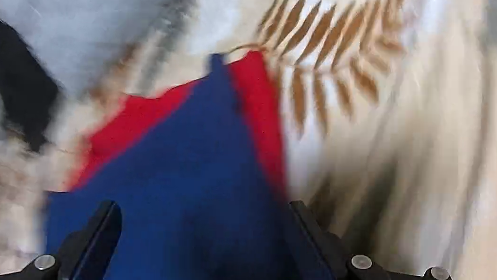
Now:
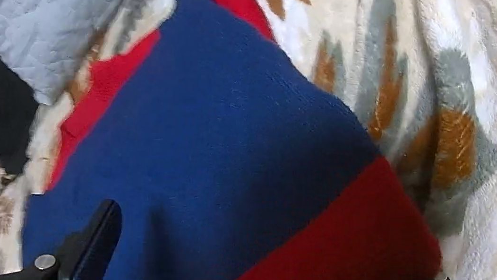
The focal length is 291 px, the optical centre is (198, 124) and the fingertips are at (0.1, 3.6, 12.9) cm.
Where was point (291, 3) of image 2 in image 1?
[312, 124]
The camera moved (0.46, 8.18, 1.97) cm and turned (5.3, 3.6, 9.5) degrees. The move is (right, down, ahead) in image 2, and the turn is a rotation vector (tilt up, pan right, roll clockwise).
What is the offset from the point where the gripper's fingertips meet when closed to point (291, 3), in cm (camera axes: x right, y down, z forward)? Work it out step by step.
Match in image 1: (312, 124)
Lens distortion: too large to triangulate
Estimated depth: about 16.4 cm
Right of the camera: about 5.8 cm
Down from the camera: about -7.6 cm
From the fingertips = (right, down, depth) - fingertips = (5.8, -7.6, 16.4) - (0.1, 3.6, 12.9) = (5.7, -11.2, 3.5) cm
Would the fingertips close on that exact spot? no
